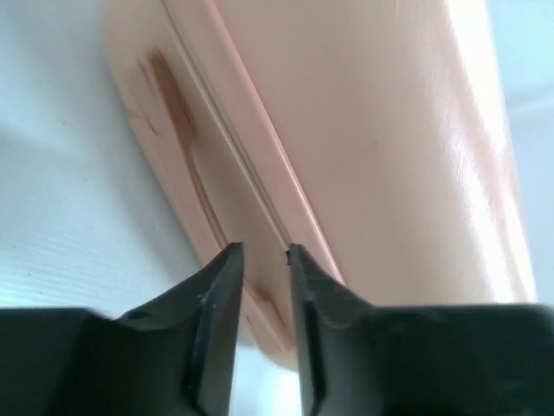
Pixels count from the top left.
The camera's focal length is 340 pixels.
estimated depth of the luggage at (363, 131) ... 6.4 inches
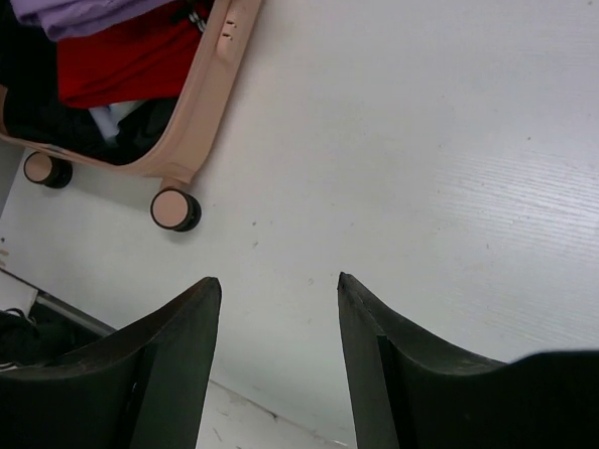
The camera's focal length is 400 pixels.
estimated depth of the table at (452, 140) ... 17.2 inches
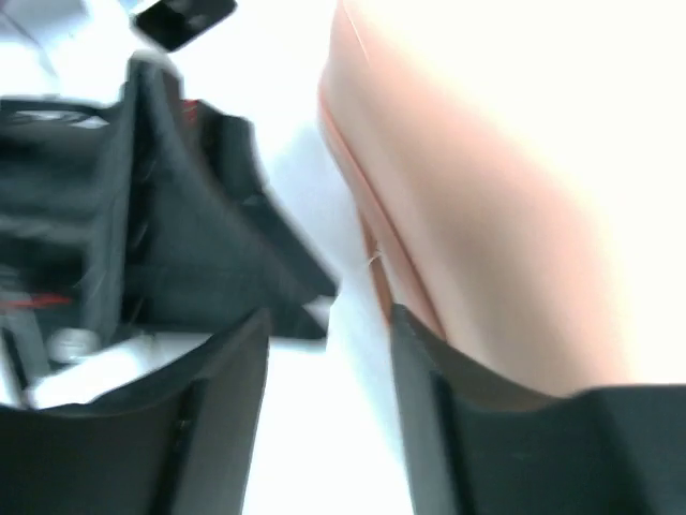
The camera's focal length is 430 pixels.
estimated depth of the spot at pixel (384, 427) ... 12.3 inches
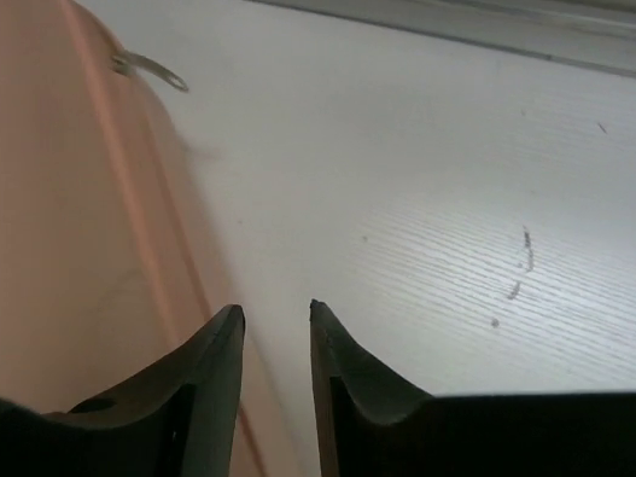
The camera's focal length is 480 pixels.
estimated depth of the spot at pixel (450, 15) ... 13.2 inches
